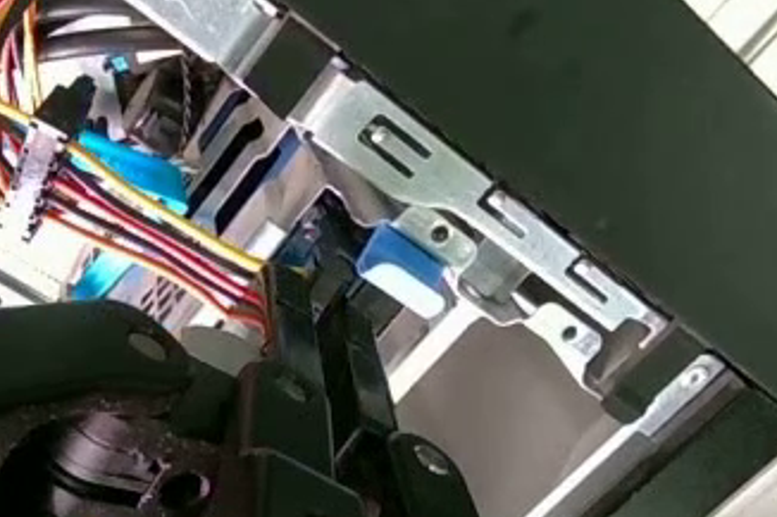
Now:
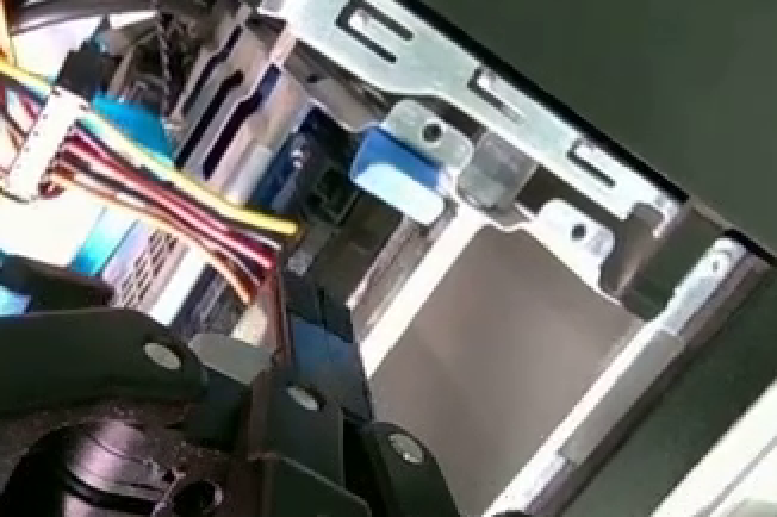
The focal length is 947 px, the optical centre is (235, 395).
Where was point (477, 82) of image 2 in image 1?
[488, 200]
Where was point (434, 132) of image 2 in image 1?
[442, 233]
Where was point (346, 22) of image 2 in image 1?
[368, 137]
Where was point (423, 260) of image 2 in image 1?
[420, 342]
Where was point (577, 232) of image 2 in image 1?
[568, 332]
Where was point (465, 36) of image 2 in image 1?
[480, 159]
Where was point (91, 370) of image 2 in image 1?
moved
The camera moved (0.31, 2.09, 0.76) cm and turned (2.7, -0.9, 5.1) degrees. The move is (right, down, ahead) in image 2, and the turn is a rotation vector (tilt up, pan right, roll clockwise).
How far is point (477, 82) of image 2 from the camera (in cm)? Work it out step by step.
In image 1: (488, 200)
Lens distortion: small
Corrected for the turn = (488, 200) rotated by (-2.7, 0.9, -5.1) degrees = (485, 223)
Parallax in y = 223 - 82 = 141 px
Pixels from centre = 223 - 395 = -172 px
Depth = (focal length × move down - pixels from centre × move ahead) / parallax = (947 × 2.09 - (-172) × 0.76) / 141 = (1979.23 - (-130.72)) / 141 = 2109.95 / 141 = 15.0 cm
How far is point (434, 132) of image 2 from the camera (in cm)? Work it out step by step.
In image 1: (442, 233)
Lens distortion: small
Corrected for the turn = (442, 233) rotated by (-2.7, 0.9, -5.1) degrees = (443, 260)
Parallax in y = 260 - 132 = 128 px
Pixels from centre = 260 - 395 = -135 px
Depth = (focal length × move down - pixels from centre × move ahead) / parallax = (947 × 2.09 - (-135) × 0.76) / 128 = (1979.23 - (-102.6)) / 128 = 2081.83 / 128 = 16.3 cm
